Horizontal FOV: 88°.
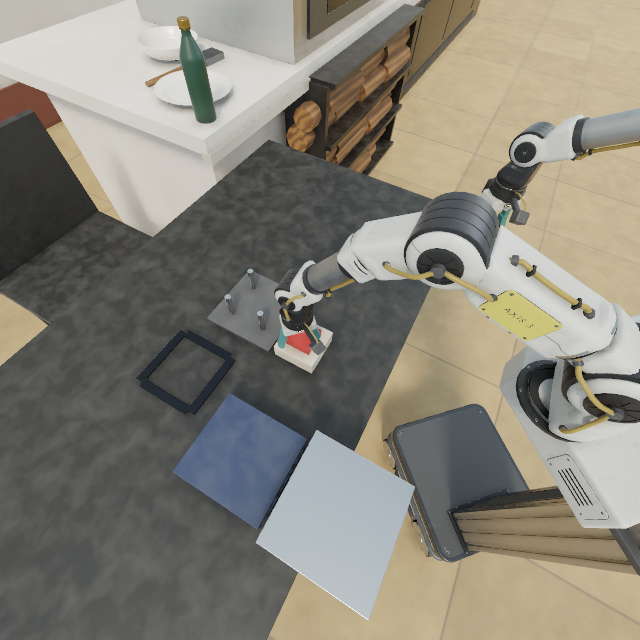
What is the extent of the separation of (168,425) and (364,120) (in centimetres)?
198.0

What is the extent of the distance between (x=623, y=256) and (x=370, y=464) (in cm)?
252.6

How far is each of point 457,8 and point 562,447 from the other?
4778 millimetres

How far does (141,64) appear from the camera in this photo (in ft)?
4.254

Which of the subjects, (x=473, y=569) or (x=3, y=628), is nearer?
(x=3, y=628)

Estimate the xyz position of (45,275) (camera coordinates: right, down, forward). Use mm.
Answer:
(-1066, -173, 1277)

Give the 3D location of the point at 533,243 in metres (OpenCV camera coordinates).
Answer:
(1.413, -0.506, 2.177)

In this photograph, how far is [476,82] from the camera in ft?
11.164

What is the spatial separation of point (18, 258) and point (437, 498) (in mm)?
1798

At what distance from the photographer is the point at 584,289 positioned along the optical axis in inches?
14.65

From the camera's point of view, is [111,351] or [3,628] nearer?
[3,628]

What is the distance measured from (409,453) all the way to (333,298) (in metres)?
0.674

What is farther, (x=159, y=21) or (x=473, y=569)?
(x=159, y=21)

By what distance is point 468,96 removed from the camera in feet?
10.605

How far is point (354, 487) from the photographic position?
23.48 inches

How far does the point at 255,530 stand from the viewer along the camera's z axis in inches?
25.64

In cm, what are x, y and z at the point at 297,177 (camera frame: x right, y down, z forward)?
(-8.6, -54.2, 125.0)

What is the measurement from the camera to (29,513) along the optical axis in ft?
2.132

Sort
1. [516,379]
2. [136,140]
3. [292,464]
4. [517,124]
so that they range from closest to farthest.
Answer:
1. [516,379]
2. [292,464]
3. [136,140]
4. [517,124]

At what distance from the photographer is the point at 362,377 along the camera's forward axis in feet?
2.730

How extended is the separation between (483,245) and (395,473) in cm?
120.2

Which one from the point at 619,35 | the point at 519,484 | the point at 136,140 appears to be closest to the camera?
the point at 519,484

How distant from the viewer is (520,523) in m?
0.770
